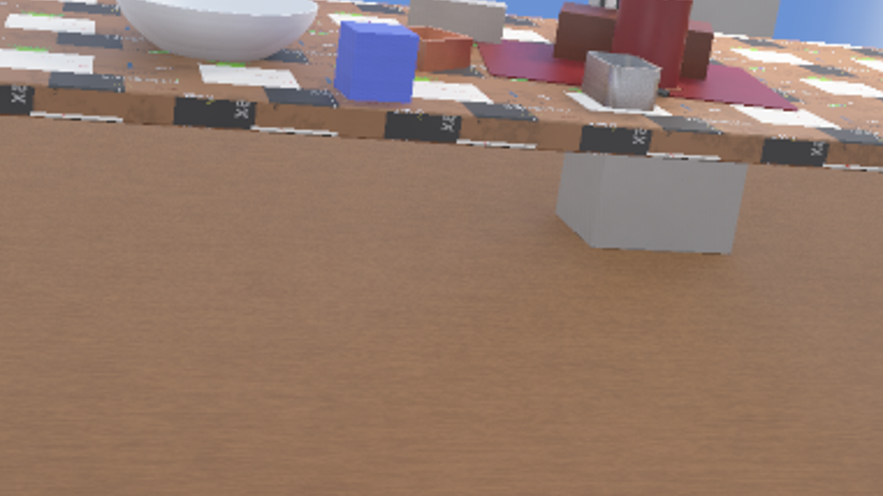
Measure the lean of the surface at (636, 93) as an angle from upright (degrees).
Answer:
0
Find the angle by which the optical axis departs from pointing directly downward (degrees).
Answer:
71
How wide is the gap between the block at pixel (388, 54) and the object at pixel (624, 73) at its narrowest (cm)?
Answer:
19.9
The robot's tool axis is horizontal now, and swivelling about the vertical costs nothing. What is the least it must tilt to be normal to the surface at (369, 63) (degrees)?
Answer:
0
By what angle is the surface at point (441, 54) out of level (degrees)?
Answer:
90
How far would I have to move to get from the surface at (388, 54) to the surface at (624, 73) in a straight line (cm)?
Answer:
23.8
